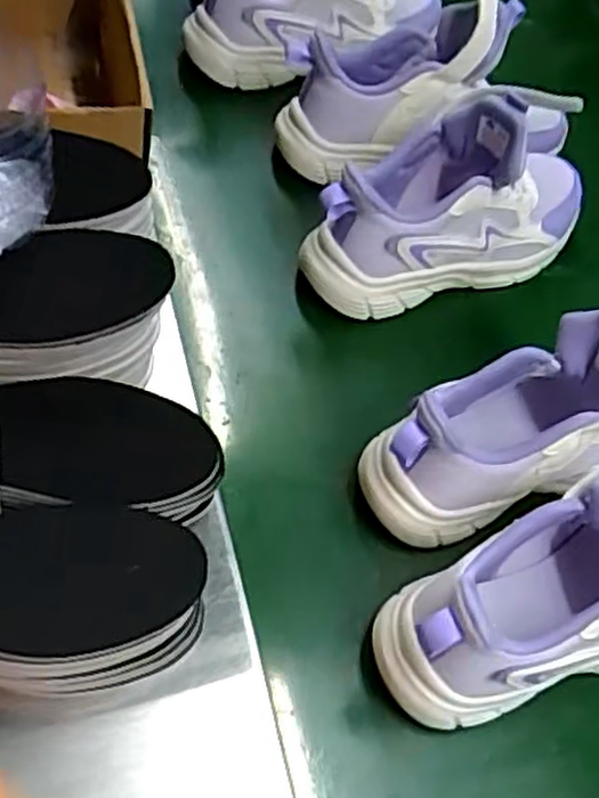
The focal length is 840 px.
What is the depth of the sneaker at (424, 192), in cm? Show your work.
Opposite edges: (319, 298), (566, 159)
Real size across the line of sight ≈ 20.4 cm
Size in pixels = √((566 - 319)² + (298 - 159)²) = 283 px
Distance = focal length · real size / size in pixels = 840 · 20.4 / 283 = 60.6 cm
